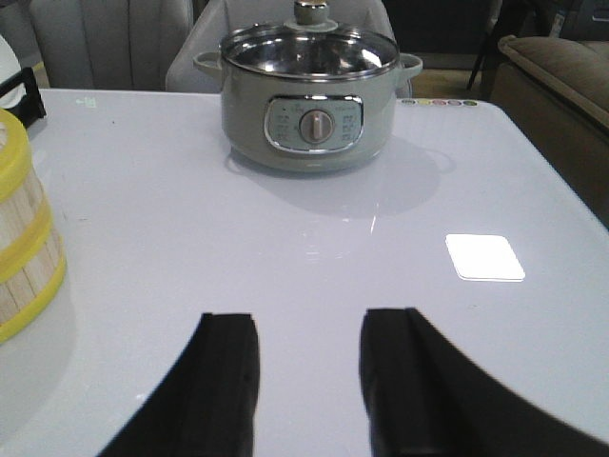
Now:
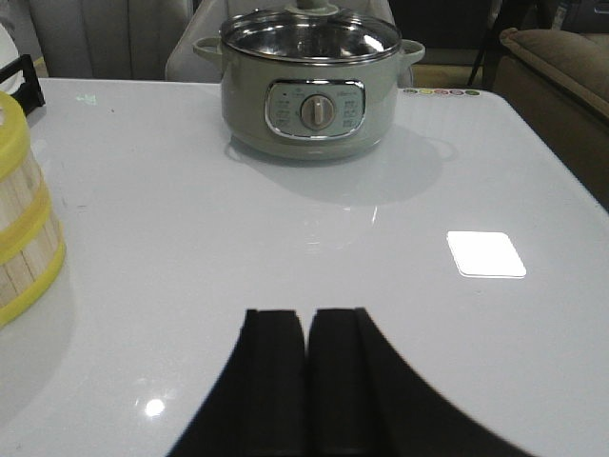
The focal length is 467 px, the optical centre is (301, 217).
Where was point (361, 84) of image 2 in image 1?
[359, 99]
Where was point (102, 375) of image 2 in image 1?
[102, 392]
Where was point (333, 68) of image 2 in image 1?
[332, 84]
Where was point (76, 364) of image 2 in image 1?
[77, 380]
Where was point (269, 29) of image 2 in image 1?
[269, 42]
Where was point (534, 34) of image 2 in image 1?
[532, 42]
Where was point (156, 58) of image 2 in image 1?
[156, 66]
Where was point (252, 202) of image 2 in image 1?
[251, 215]
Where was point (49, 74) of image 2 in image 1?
[50, 83]
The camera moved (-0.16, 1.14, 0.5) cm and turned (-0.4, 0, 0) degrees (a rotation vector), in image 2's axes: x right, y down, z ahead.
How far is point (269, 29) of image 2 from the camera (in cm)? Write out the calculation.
Match in image 1: (269, 42)
Lens distortion: small
Without the rotation = (269, 42) rotated by (0.4, 0, 0) degrees = (269, 38)
Shift in y = 38 - 29 = 9 px, too small to triangulate
Estimated depth ~ 62.1 cm
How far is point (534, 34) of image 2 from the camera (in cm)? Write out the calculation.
Match in image 1: (532, 42)
Lens distortion: small
Without the rotation = (532, 42) rotated by (0.4, 0, 0) degrees = (533, 38)
Shift in y = 38 - 34 = 4 px, too small to triangulate
Estimated depth ~ 144.9 cm
